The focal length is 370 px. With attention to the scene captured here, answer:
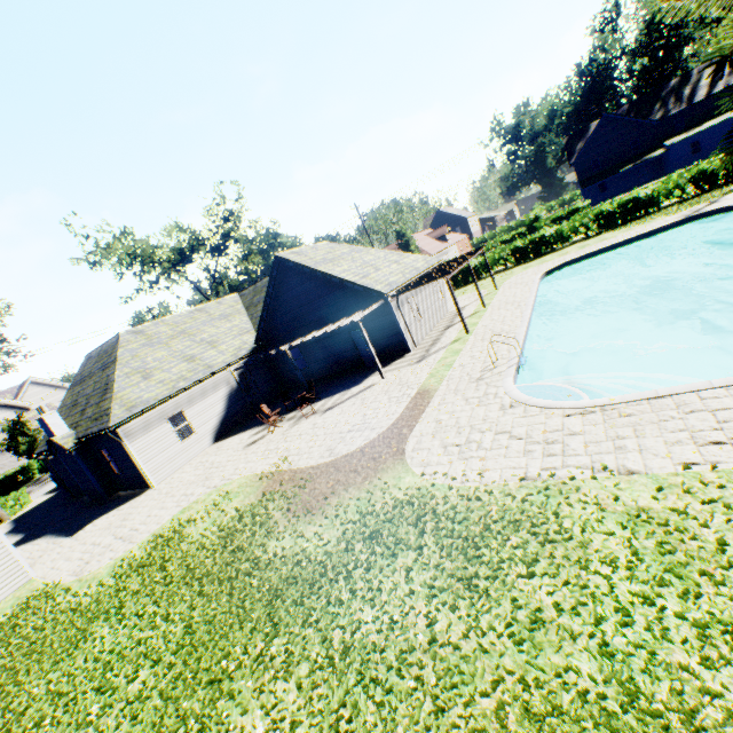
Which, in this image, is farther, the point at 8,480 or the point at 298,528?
the point at 8,480

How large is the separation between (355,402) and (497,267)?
2406cm

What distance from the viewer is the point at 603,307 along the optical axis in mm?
21875

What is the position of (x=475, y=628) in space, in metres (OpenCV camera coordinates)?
(1.40, 3.34, 4.68)

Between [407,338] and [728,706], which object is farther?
[407,338]

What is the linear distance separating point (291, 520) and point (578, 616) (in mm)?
6607

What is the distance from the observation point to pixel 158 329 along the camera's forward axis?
77.2 ft

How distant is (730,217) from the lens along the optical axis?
19.5 m

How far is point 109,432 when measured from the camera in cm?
1598

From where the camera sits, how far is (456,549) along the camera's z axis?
6016mm

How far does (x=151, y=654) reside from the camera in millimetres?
6863

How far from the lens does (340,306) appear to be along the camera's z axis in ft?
67.5

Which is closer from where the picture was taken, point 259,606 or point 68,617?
point 259,606

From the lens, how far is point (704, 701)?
3273 millimetres

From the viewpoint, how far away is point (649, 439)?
21.2 ft

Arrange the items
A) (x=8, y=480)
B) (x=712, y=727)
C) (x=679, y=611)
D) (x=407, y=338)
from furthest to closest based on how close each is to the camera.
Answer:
1. (x=8, y=480)
2. (x=407, y=338)
3. (x=679, y=611)
4. (x=712, y=727)

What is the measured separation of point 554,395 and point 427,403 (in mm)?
4047

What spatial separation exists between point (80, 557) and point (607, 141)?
2886 inches

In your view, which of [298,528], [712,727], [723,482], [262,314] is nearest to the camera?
[712,727]

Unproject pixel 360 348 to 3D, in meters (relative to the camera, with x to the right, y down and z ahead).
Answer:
(-0.36, -1.01, 20.95)

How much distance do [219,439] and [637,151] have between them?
67529mm

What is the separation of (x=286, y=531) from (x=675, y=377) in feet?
38.6

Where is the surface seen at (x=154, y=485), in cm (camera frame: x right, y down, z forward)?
(-995, 555, 1716)
